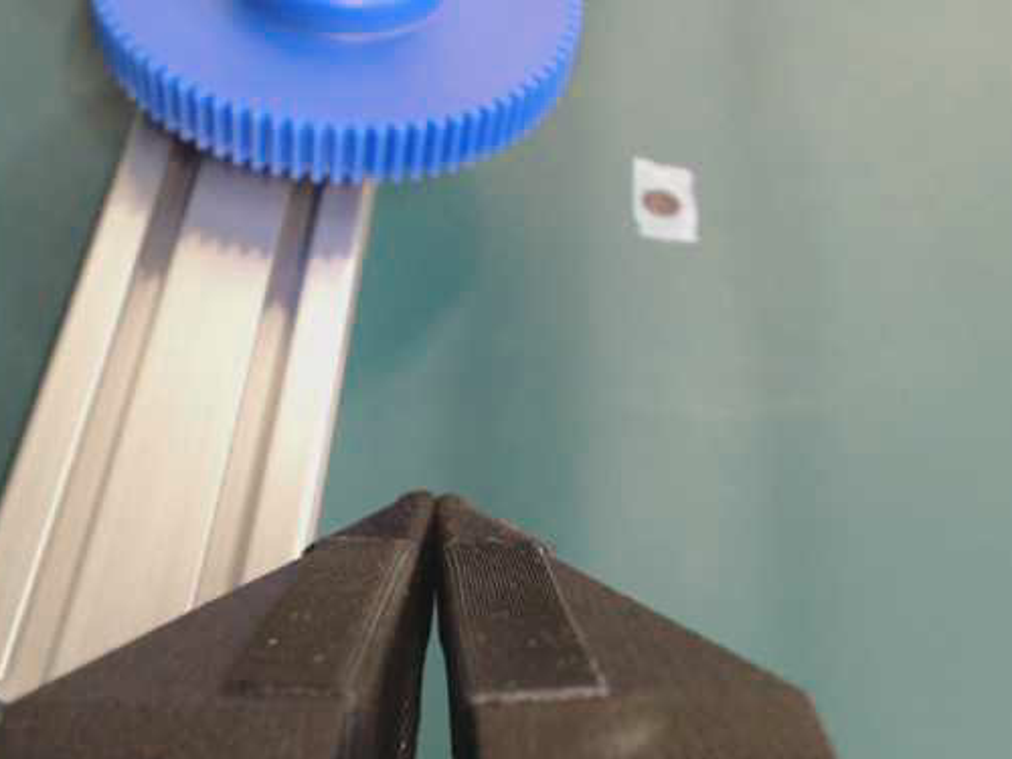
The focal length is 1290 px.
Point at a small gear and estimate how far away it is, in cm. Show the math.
Pixel: (304, 90)
Endpoints: (128, 92), (561, 92)
Span in pixels = 561 - 128 = 433 px
Real span: about 11.2 cm
Depth = focal length * real span / span in pixels = 1290 * 11.2 / 433 = 33.4 cm
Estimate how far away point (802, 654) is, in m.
0.308
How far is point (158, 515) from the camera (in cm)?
28.0
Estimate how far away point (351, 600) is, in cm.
12.0
